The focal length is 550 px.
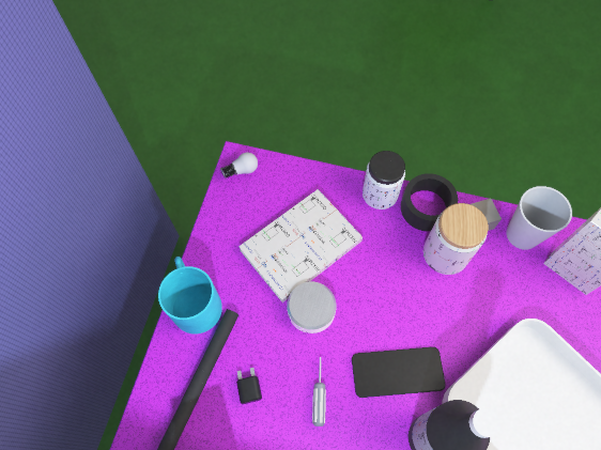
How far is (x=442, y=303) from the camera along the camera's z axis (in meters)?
0.983

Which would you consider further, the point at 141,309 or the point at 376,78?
the point at 376,78

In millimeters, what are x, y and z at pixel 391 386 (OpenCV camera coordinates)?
(151, 267, 918)

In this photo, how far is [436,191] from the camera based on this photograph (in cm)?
106.5

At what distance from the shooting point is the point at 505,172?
1856 millimetres

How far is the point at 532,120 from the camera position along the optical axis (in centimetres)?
194.1

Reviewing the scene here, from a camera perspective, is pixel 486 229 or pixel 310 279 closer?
pixel 486 229

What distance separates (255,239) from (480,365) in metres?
0.448

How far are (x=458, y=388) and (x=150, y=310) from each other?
103.9cm

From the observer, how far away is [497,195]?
1822 millimetres

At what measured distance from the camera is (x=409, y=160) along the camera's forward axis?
187.9 cm

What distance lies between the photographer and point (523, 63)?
2045 mm

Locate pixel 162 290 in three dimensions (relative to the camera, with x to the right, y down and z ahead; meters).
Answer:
(-0.227, 0.107, 0.904)

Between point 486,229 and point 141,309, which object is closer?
point 486,229

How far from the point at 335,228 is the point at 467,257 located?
0.242 meters

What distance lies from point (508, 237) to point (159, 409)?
2.261ft

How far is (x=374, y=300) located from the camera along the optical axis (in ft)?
3.236
